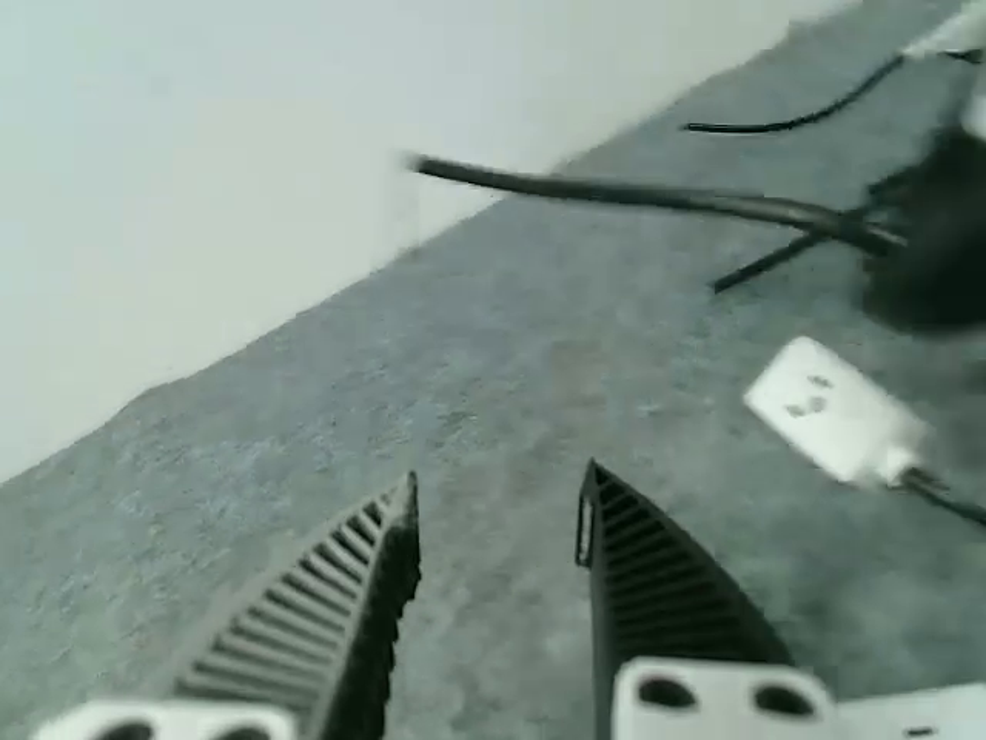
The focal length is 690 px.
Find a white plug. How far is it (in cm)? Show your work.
Position in the image: (834, 415)
Endpoints: (769, 365), (906, 470)
Span in pixels = sqrt((906 - 769)^2 + (470 - 365)^2) = 173 px
Real span: about 5.5 cm
Distance = focal length * real span / span in pixels = 690 * 5.5 / 173 = 21.9 cm
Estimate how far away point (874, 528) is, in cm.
21.0
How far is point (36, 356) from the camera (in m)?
0.411
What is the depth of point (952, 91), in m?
0.367
